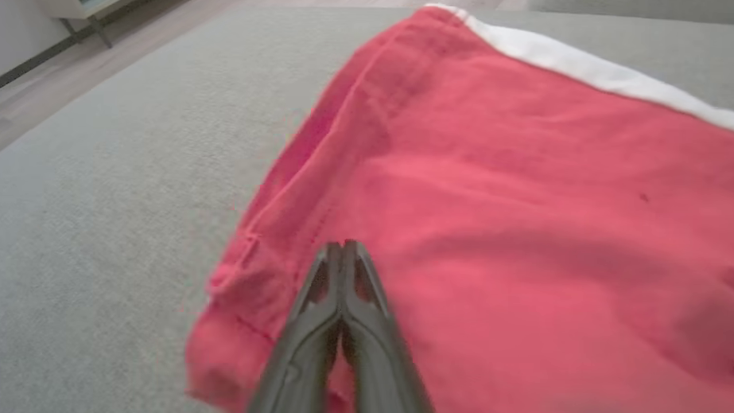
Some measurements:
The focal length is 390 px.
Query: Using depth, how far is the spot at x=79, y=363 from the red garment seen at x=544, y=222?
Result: About 0.190m, straight-line.
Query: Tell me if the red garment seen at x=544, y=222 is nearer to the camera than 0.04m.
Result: No
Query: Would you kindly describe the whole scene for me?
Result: A reddish-pink piece of fabric with a white edge lies spread out on a grey surface, with the tips of a dark gripper in front of it. In the background, a floor and part of a piece of furniture with legs can be seen at the upper left.
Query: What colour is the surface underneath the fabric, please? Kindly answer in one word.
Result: Grey
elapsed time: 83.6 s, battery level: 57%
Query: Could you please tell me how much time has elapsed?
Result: 83.6 s
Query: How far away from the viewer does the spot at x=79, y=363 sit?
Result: Looks like 0.157m.
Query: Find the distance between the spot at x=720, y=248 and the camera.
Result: I'd say 0.099m.
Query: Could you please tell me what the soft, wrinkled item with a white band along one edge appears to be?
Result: A piece of fabric, possibly a garment
